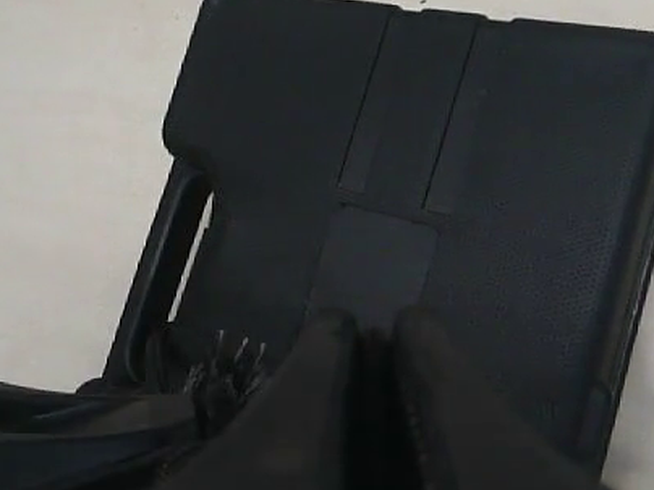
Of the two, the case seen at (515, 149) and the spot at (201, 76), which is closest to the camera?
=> the case seen at (515, 149)
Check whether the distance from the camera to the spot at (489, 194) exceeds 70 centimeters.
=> no
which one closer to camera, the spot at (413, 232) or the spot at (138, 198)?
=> the spot at (413, 232)
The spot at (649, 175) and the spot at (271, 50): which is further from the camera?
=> the spot at (271, 50)
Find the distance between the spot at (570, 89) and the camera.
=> 26.7 centimeters
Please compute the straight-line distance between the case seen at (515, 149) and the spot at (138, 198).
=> 22.8 centimeters
